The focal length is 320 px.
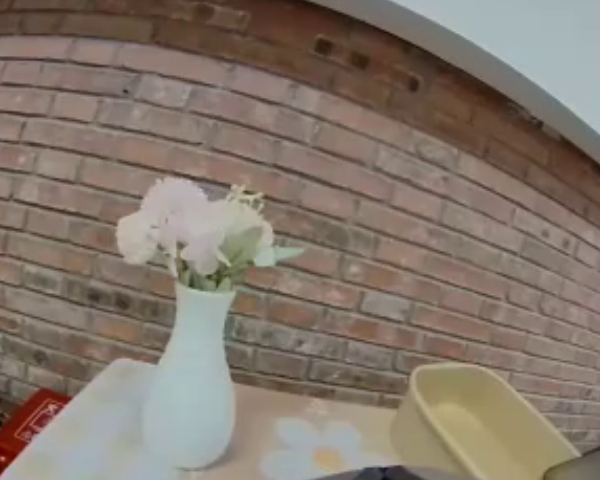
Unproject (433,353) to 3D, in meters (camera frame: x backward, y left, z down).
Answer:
(-0.668, -0.312, 0.264)

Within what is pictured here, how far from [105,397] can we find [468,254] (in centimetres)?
73.1

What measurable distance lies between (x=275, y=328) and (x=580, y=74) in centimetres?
84.6

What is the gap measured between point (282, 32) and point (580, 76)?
0.611 metres

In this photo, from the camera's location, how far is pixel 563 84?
1.620 feet

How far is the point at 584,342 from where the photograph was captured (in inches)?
26.96

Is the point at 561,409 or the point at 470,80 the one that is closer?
the point at 470,80

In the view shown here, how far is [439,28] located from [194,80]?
45.3 cm

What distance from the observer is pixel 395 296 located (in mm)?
654

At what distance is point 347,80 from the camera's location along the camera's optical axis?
624mm

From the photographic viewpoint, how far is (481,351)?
0.672 metres

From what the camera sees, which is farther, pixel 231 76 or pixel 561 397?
pixel 561 397

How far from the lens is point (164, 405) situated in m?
0.288

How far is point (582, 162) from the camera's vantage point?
2.125ft

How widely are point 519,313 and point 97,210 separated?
3.261 feet

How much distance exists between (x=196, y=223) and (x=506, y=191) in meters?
0.681

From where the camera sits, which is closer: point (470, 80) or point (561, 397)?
point (470, 80)

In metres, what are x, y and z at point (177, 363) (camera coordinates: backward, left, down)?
(-0.297, 0.125, 0.116)

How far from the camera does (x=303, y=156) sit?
0.631 m

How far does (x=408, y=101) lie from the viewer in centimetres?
62.9

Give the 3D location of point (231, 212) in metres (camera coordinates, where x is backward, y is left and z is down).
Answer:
(-0.280, 0.058, -0.024)
